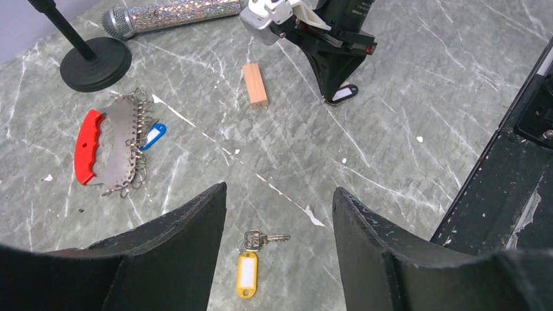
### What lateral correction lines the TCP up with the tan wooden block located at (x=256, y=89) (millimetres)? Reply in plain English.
The side-to-side move that centers the gripper on the tan wooden block located at (x=256, y=89) is 47 millimetres left.

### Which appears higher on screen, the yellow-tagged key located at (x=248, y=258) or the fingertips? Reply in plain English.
The fingertips are higher in the shot.

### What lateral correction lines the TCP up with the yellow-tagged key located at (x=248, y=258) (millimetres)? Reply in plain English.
The side-to-side move that centers the gripper on the yellow-tagged key located at (x=248, y=258) is 43 millimetres left.

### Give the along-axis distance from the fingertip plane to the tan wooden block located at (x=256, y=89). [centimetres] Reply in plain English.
The fingertips would draw level with the tan wooden block located at (x=256, y=89) after a forward move of 26.4 centimetres.

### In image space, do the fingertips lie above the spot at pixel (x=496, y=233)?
Yes.

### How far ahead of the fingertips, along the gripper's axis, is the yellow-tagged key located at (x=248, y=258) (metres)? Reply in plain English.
Along where the gripper points, the separation between its tips and the yellow-tagged key located at (x=248, y=258) is 0.039 metres.

